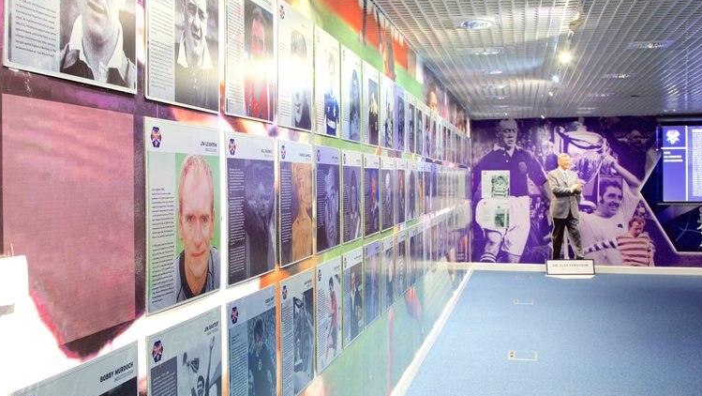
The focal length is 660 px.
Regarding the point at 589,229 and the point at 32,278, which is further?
the point at 589,229

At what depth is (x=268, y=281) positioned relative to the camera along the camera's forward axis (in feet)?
6.79

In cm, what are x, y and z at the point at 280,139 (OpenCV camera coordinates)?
(-23, -19, 216)

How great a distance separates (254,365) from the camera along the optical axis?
1941 mm

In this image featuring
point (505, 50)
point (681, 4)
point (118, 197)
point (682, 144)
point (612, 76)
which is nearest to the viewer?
point (118, 197)

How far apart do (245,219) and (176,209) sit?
1.40 ft

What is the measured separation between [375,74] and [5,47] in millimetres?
2754

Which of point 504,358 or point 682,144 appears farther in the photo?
point 682,144

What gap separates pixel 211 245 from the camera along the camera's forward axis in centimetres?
165

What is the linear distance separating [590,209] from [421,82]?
631cm

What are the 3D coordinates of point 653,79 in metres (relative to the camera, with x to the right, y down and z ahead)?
(2.91, -1.14, 6.61)

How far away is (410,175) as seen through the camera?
453 centimetres

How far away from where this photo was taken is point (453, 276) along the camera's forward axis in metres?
7.60

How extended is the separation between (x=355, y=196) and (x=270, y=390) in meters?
1.24

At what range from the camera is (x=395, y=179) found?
4.00m

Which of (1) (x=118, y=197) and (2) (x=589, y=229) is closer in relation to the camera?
(1) (x=118, y=197)

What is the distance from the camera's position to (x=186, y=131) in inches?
58.7

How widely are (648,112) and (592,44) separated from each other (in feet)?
18.6

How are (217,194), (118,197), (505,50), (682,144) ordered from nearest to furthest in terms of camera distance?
(118,197) → (217,194) → (505,50) → (682,144)

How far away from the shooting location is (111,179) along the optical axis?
120cm

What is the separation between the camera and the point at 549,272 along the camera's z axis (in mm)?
9829

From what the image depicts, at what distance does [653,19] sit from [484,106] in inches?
188

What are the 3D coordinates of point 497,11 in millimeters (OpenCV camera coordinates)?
(834, -1065, 3879)
